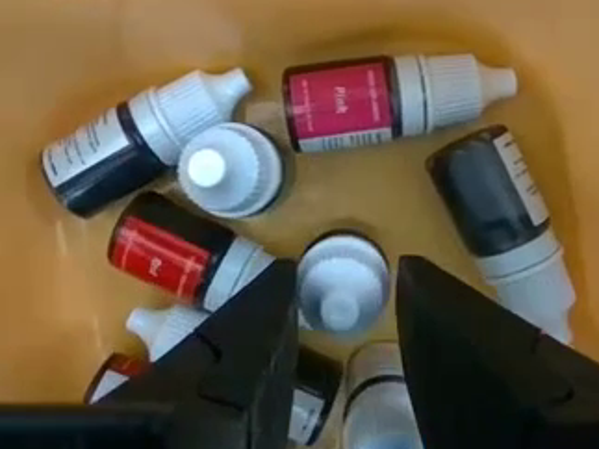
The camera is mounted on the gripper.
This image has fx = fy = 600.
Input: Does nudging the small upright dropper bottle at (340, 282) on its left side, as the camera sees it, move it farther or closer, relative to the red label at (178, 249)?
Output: Farther
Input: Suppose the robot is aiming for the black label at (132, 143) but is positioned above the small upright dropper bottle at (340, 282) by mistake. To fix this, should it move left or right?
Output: Left
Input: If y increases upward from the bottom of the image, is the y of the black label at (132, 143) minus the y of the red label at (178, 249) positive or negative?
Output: Positive
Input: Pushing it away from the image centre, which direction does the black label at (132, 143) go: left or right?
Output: Left
